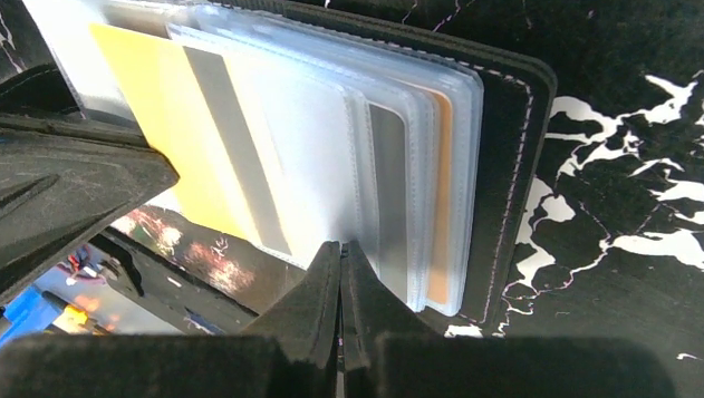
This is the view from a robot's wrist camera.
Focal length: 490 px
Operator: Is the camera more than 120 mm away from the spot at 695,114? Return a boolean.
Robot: false
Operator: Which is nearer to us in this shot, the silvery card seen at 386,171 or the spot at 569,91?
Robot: spot at 569,91
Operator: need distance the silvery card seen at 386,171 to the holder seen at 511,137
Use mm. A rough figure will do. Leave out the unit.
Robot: 28
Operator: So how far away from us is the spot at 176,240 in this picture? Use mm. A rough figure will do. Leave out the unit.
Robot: 264
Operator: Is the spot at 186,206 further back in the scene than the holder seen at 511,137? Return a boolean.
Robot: true
